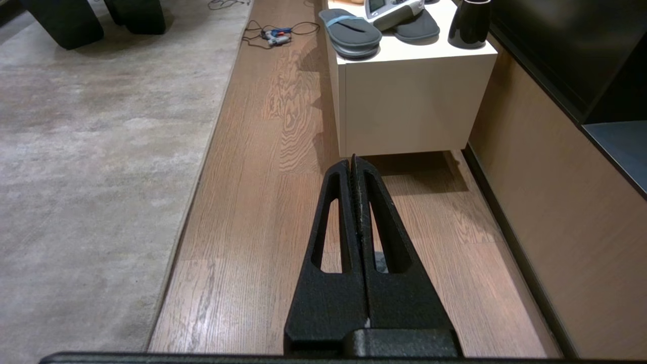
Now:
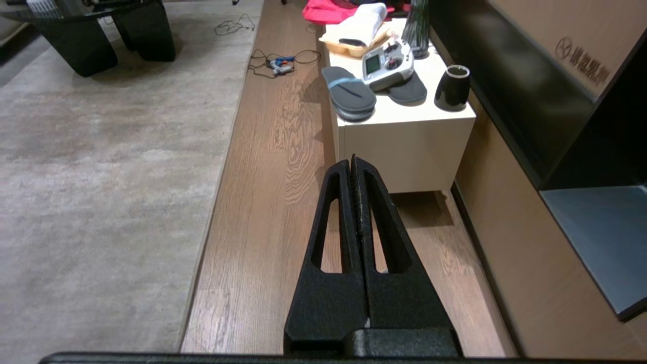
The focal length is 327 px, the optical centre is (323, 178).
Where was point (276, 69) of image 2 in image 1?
[271, 39]
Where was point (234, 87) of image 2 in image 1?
[227, 57]
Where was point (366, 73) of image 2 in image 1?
[369, 11]
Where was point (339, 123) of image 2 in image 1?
[339, 63]
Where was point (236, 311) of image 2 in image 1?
[221, 283]
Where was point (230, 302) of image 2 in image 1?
[214, 273]
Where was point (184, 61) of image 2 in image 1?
[174, 34]
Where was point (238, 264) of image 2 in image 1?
[225, 233]
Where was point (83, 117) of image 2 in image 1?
[62, 87]
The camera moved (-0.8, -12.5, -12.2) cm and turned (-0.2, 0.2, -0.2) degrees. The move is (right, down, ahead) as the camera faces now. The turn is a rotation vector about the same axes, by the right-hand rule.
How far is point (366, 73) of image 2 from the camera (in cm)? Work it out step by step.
Match in image 1: (369, 11)
Lens distortion: small
With the camera's turn undone = (369, 11) rotated by (0.2, -0.2, 0.2) degrees = (369, 10)
Disparity in y = 10 - 73 = -63 px
Pixels from centre = 10 - 178 = -168 px
Depth = (focal length · move down - pixels from centre · move ahead) / disparity = (327 · (-12.5) - (-168) · (-12.2)) / (-63) = (-4087.5 - 2049.6) / (-63) = -6137.1 / (-63) = 97.4 cm
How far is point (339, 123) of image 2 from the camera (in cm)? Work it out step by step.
Match in image 1: (339, 63)
Lens distortion: small
With the camera's turn undone = (339, 63) rotated by (0.2, -0.2, 0.2) degrees = (338, 62)
Disparity in y = 62 - 123 = -61 px
Pixels from centre = 62 - 178 = -116 px
Depth = (focal length · move down - pixels from centre · move ahead) / disparity = (327 · (-12.5) - (-116) · (-12.2)) / (-61) = (-4087.5 - 1415.2) / (-61) = -5502.7 / (-61) = 90.2 cm
